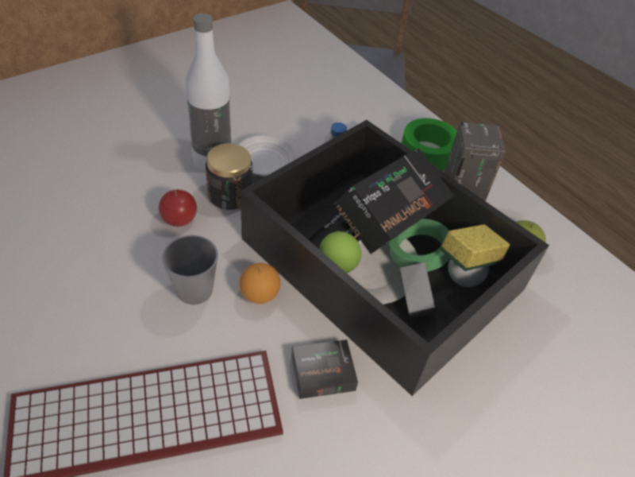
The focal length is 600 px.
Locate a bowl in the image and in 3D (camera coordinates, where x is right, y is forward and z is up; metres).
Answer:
(268,153), at (-0.099, 1.214, 0.172)

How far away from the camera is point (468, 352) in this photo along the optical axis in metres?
0.947

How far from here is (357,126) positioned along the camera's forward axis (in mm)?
1107

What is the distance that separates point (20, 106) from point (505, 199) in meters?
1.013

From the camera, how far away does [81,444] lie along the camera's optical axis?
0.788 m

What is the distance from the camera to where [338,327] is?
3.137 ft

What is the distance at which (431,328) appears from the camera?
96.7 cm

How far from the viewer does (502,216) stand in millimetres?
982

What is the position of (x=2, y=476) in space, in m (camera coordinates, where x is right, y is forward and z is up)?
(-0.404, 0.771, -0.305)

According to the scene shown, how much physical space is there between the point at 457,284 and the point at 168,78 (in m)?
0.797

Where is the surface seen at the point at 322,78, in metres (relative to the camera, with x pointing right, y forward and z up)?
(0.012, 1.407, 0.374)

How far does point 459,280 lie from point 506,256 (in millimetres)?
92

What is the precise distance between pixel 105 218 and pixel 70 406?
1.204 ft

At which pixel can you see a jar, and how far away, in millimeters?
(228, 175), 1040 millimeters

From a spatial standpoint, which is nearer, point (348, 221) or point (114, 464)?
point (114, 464)

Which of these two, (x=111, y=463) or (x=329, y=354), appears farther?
(x=329, y=354)

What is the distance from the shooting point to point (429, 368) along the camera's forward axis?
0.851 metres

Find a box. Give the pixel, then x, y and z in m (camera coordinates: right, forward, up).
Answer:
[324, 369], at (0.010, 0.876, -0.190)

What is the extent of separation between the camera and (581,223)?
8.145ft

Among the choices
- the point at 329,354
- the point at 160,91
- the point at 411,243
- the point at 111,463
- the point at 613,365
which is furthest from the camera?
the point at 160,91
